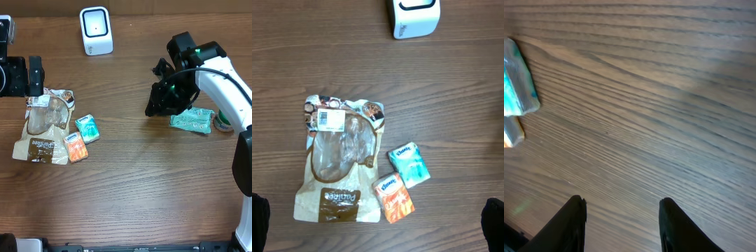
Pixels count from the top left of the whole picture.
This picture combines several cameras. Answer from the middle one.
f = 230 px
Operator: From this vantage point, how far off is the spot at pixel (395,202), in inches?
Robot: 16 inches
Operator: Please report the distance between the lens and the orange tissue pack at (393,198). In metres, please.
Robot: 0.40 metres
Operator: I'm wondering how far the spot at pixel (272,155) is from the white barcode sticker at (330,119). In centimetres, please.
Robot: 13 centimetres
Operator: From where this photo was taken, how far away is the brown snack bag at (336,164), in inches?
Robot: 16 inches
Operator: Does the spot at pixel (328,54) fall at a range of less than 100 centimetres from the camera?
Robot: Yes
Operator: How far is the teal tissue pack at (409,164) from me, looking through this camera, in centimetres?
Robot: 41 centimetres
